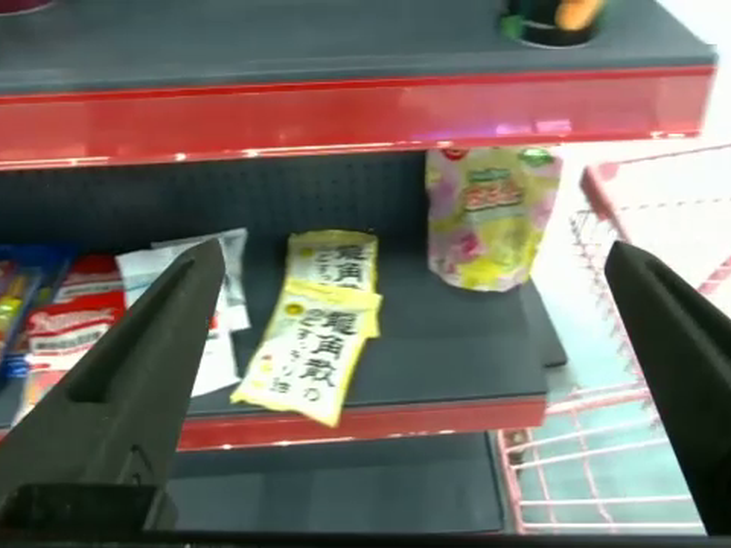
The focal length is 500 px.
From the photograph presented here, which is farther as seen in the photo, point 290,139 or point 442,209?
point 442,209

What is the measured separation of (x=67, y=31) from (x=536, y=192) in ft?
1.687

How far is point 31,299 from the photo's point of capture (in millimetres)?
689

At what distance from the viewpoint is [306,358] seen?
61.6cm

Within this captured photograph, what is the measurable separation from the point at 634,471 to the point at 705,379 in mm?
1083

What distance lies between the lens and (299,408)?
57.5 centimetres

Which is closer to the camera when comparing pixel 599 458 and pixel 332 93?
pixel 332 93

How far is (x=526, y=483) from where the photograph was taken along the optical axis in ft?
3.237

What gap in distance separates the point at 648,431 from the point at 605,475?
0.490 ft

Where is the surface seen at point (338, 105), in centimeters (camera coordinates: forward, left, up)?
(29.0, 1.5, 9.7)

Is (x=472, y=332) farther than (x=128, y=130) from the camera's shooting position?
Yes

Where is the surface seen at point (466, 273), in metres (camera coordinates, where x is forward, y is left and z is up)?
(0.686, -0.140, 0.000)

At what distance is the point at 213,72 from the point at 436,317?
470 millimetres

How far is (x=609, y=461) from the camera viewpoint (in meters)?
1.000

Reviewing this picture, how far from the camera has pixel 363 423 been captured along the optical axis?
0.608 meters

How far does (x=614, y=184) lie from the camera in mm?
527

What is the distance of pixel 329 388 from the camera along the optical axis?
1.935 feet
